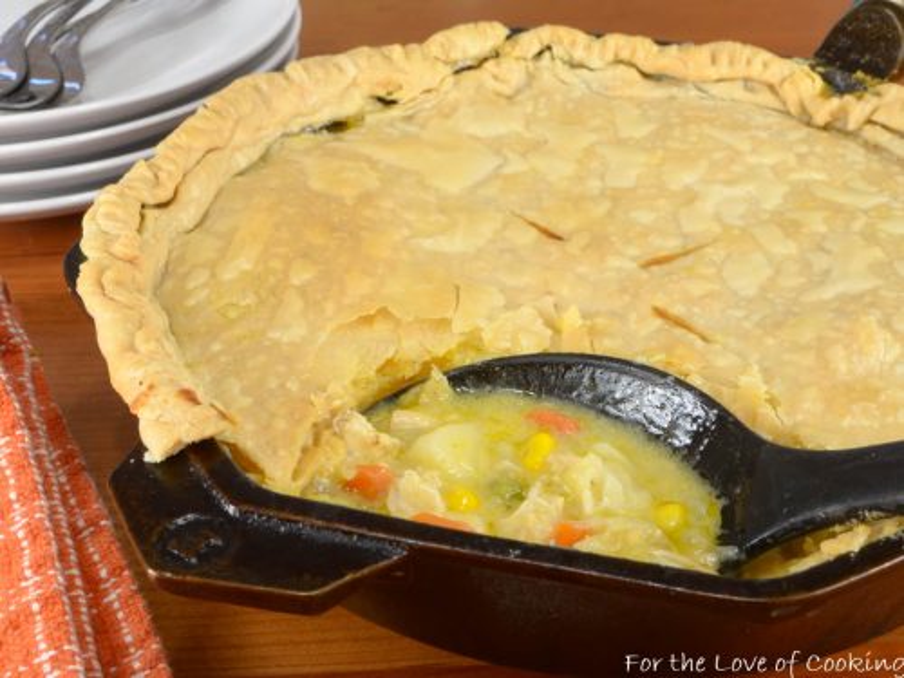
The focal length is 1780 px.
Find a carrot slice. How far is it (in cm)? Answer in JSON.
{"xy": [442, 521], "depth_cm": 42.9}
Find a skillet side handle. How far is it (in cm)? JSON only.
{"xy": [237, 545], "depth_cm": 39.2}
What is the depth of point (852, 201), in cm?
54.3
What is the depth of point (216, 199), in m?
0.526
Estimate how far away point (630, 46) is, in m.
0.601
